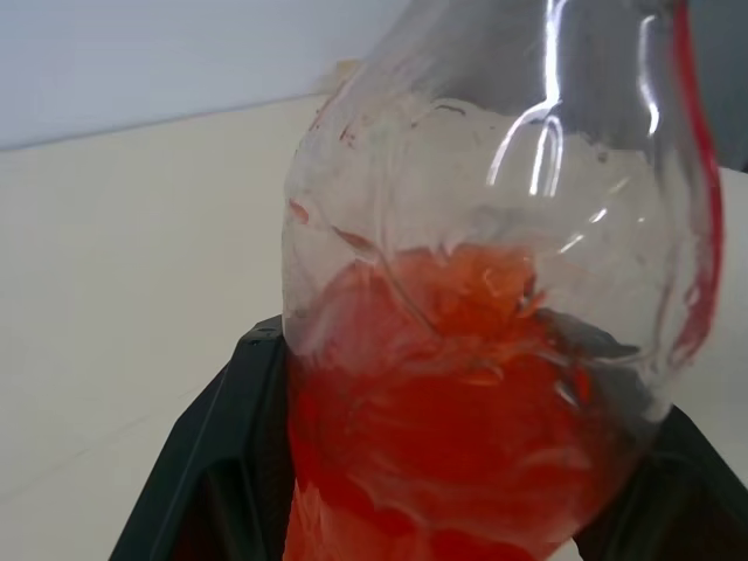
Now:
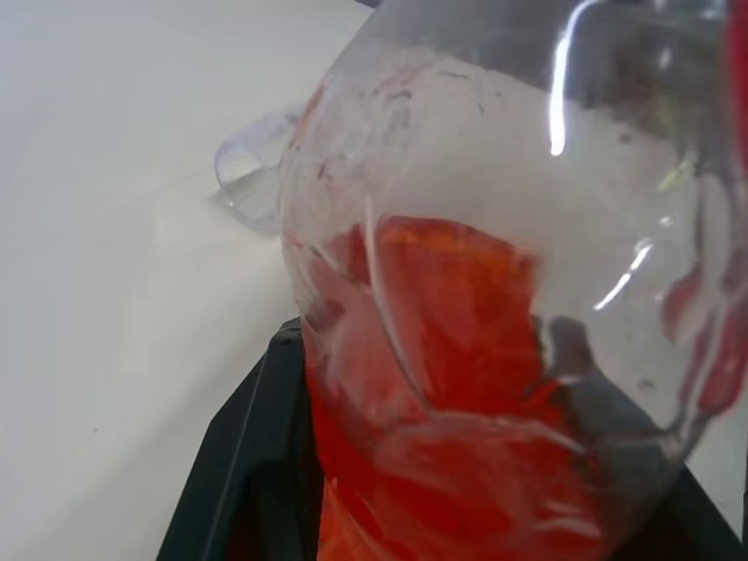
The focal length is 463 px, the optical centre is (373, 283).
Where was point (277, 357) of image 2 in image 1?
on the gripper
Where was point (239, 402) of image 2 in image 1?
on the gripper
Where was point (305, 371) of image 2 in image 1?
on the gripper
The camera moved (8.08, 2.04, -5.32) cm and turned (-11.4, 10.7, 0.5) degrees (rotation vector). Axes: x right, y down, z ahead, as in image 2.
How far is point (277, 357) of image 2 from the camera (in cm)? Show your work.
In image 1: it moves with the camera, so can't triangulate
Estimated depth ≈ 7.3 cm
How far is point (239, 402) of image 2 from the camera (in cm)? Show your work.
In image 1: it moves with the camera, so can't triangulate
Estimated depth ≈ 6.7 cm
